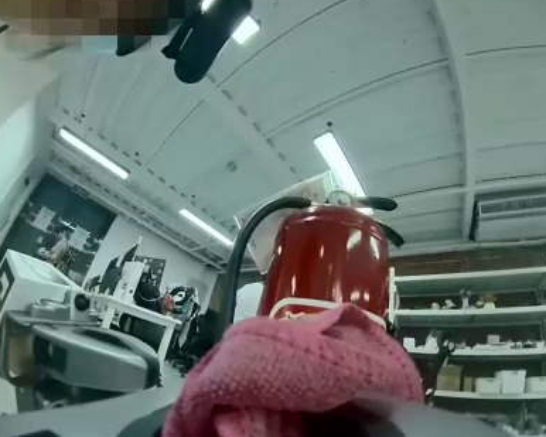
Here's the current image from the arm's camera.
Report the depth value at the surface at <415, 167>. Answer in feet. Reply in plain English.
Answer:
The photo places the surface at <415, 167> at a depth of 7.7 ft.
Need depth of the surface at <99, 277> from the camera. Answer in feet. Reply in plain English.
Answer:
The surface at <99, 277> lies at roughly 8.0 ft from the camera.
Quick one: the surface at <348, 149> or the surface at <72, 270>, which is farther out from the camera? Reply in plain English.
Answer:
Of the surface at <72, 270> and the surface at <348, 149>, the one sitting further away is the surface at <72, 270>.
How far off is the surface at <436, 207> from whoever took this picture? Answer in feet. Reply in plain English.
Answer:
By my estimate, the surface at <436, 207> is 8.7 ft from the camera.
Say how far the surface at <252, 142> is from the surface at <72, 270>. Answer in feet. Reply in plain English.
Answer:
Taking depth into account, the surface at <252, 142> and the surface at <72, 270> are 15.8 ft apart.
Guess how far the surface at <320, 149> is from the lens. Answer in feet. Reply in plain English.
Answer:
Measured from the camera, the surface at <320, 149> is 6.8 ft away.
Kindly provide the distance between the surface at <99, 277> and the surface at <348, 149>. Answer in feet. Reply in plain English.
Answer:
The actual distance between the surface at <99, 277> and the surface at <348, 149> is close to 12.0 ft.
